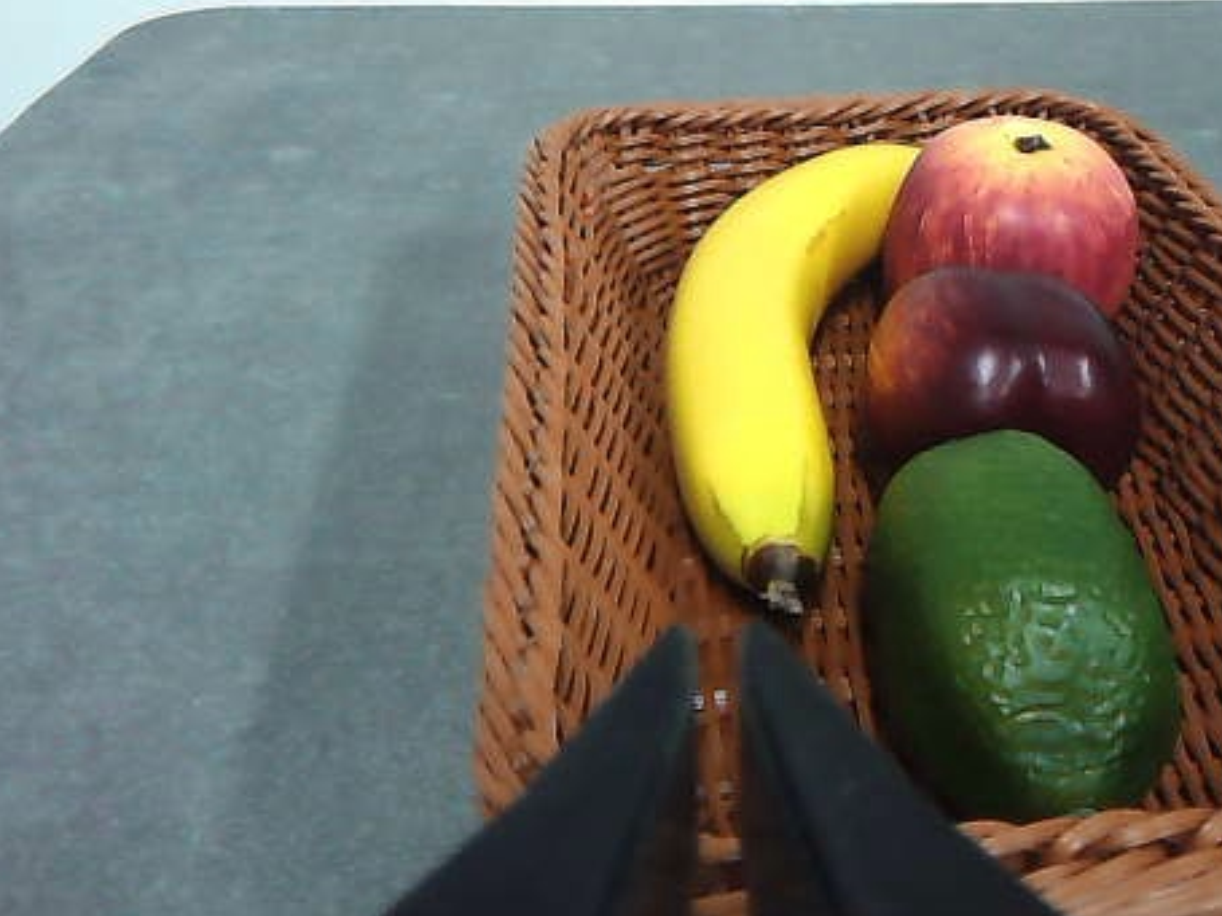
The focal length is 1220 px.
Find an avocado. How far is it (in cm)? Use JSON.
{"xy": [1021, 629], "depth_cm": 21.4}
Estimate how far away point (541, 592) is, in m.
0.210
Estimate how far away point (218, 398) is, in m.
0.361
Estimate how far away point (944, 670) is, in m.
0.219
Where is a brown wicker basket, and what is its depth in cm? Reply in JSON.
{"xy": [562, 527], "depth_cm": 23.2}
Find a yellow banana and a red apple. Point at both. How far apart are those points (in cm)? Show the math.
Yellow banana: at (753, 382), depth ~ 28.5 cm
Red apple: at (1016, 202), depth ~ 31.3 cm
Gap across the image ~ 8.2 cm
Depth gap = 31.3 - 28.5 = 2.8 cm
Straight-line distance = sqrt(gap across the image**2 + depth gap**2) = sqrt(8.2**2 + 2.8**2) = 8.7 cm
